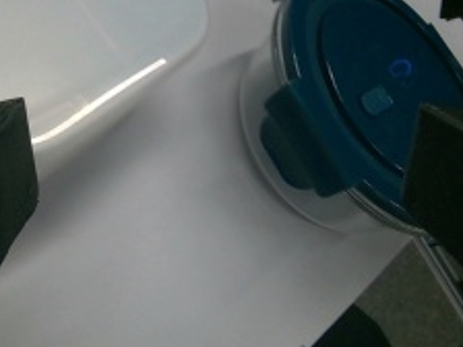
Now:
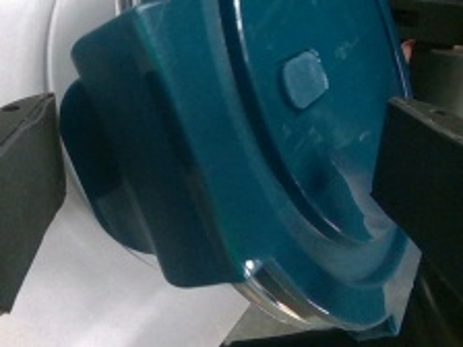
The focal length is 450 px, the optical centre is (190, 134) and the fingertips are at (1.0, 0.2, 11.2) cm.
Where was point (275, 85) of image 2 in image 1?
[358, 107]
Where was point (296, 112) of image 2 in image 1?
[372, 118]
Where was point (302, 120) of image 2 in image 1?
[376, 121]
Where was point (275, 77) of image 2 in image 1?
[357, 103]
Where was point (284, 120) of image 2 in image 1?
[366, 123]
